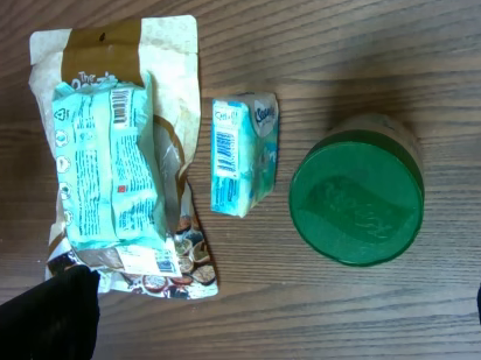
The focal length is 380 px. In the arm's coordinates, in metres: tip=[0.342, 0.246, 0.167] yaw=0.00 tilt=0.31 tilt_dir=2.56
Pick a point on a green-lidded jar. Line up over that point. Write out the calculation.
Green-lidded jar: at (356, 184)
Going straight down, the gripper lands at: (347, 174)
Offset right in the picture ~ 0.004 m
Offset up in the picture ~ -0.005 m
Picture right, in the arm's axes = (cos(yaw), sin(yaw)) = (cos(0.00), sin(0.00)) = (1.000, 0.000)
Picture up, in the arm's axes = (-sin(yaw), cos(yaw)) = (0.000, 1.000)
Move = offset right * picture right + offset up * picture up = 0.004 * (1.000, 0.000) + (-0.005) * (0.000, 1.000) = (0.004, -0.005) m
Goal = tip + move = (0.342, 0.246) + (0.004, -0.005) = (0.346, 0.241) m
Distance to move = sqrt(0.004**2 + (-0.005)**2) = 0.006 m
Lined up before moving (within 0.02 m)? 0.006 < 0.02, so yes
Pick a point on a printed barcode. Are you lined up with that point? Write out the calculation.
Printed barcode: at (120, 93)
Going straight down, the gripper lands at: (347, 174)
Offset right in the picture ~ -0.169 m
Offset up in the picture ~ 0.025 m
Picture right, in the arm's axes = (cos(yaw), sin(yaw)) = (cos(0.00), sin(0.00)) = (1.000, 0.000)
Picture up, in the arm's axes = (-sin(yaw), cos(yaw)) = (0.000, 1.000)
Move = offset right * picture right + offset up * picture up = -0.169 * (1.000, 0.000) + 0.025 * (0.000, 1.000) = (-0.169, 0.025) m
Goal = tip + move = (0.342, 0.246) + (-0.169, 0.025) = (0.173, 0.271) m
Distance to move = sqrt((-0.169)**2 + 0.025**2) = 0.171 m
Lined up (within 0.02 m)? 0.171 >= 0.02, so no
